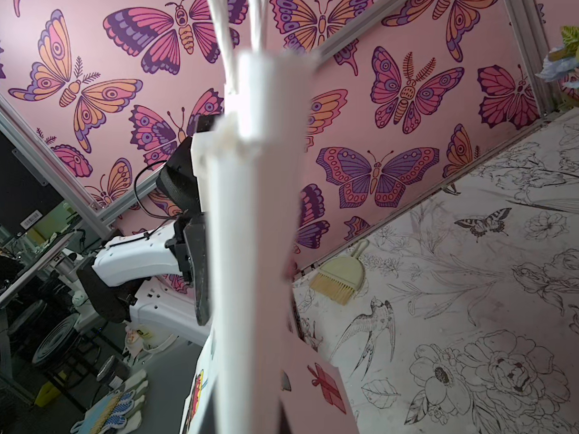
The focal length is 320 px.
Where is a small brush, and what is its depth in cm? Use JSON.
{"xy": [337, 273], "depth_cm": 72.7}
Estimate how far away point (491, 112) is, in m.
0.75
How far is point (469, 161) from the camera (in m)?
0.79
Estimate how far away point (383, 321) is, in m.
0.57
